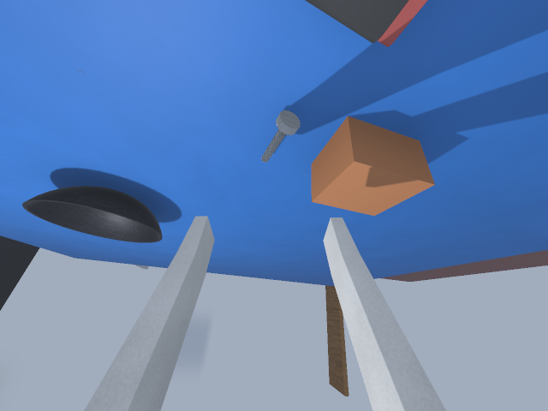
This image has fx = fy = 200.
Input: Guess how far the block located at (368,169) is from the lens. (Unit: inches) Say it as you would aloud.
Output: four inches
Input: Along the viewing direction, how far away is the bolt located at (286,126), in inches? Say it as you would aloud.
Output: five inches
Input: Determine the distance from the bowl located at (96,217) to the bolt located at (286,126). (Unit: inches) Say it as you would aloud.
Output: twelve inches
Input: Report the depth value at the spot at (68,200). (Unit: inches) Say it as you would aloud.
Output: seven inches
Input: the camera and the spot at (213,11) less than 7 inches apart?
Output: yes
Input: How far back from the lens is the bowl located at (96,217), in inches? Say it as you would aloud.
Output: eleven inches
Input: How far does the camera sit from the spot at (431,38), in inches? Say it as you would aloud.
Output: three inches
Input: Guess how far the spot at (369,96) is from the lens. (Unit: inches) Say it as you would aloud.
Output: four inches
